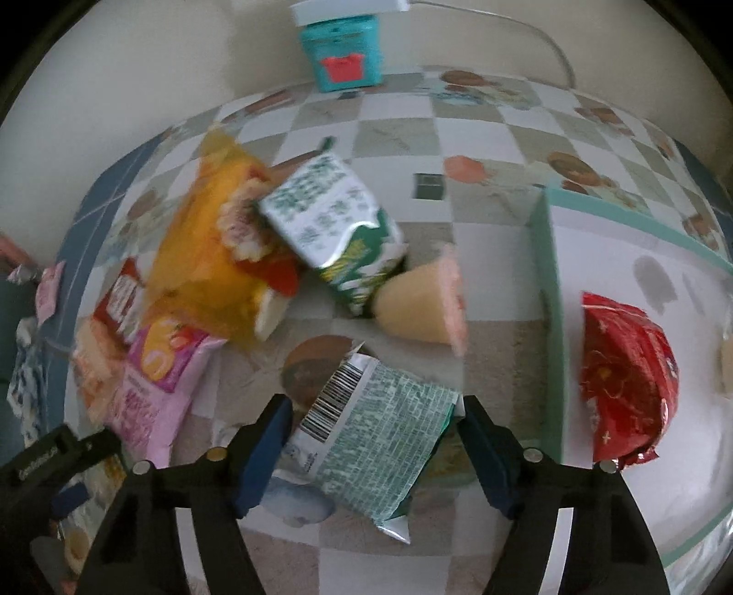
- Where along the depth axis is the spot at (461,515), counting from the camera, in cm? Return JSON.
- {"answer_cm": 10.7}
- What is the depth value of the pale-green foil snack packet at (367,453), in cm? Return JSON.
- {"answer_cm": 9.5}
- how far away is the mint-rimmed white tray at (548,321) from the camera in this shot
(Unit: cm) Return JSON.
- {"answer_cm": 12.4}
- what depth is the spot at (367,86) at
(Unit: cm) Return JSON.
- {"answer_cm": 22.9}
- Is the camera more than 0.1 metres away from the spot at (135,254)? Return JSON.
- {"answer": true}
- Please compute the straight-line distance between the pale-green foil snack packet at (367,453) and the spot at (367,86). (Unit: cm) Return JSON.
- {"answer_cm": 33.5}
